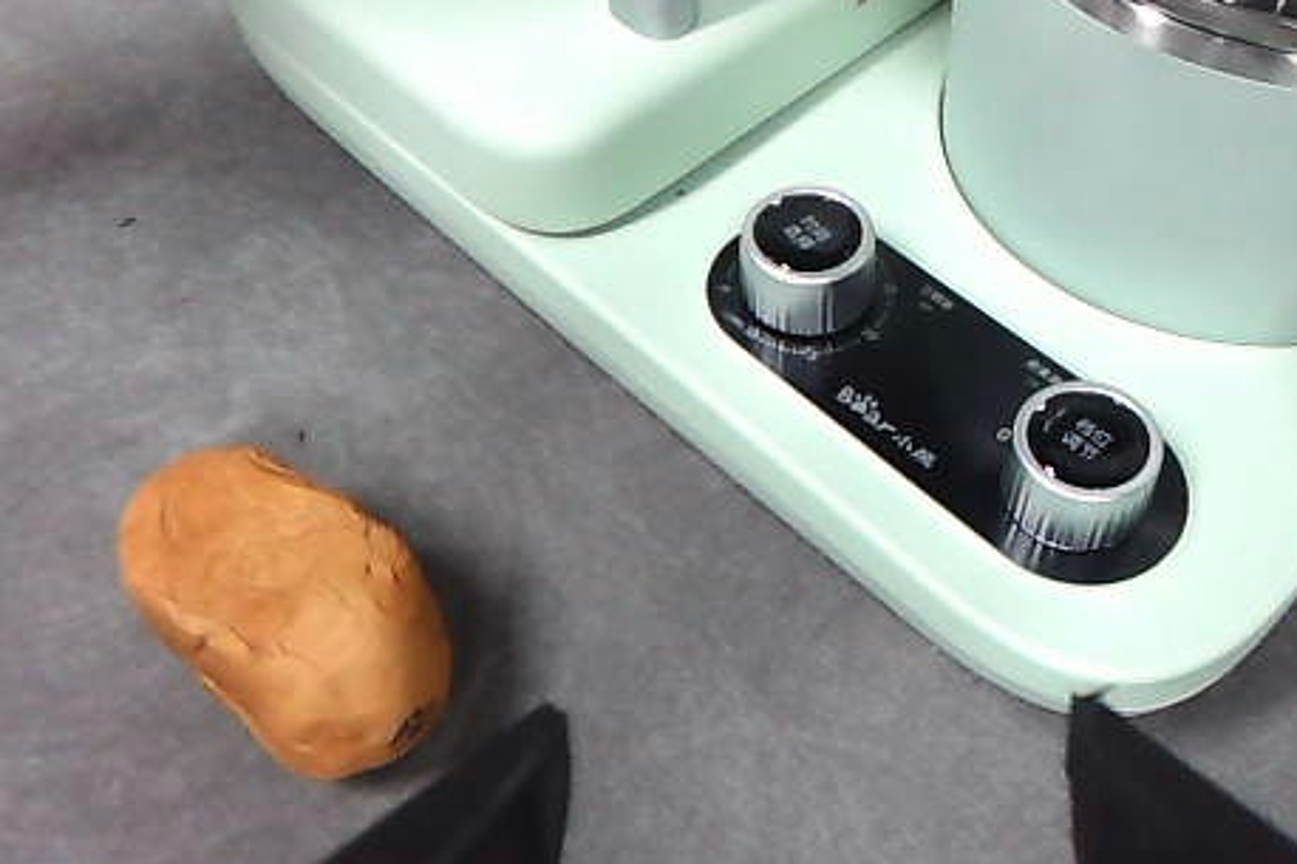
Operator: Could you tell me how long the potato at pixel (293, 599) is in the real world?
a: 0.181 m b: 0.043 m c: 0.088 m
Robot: c
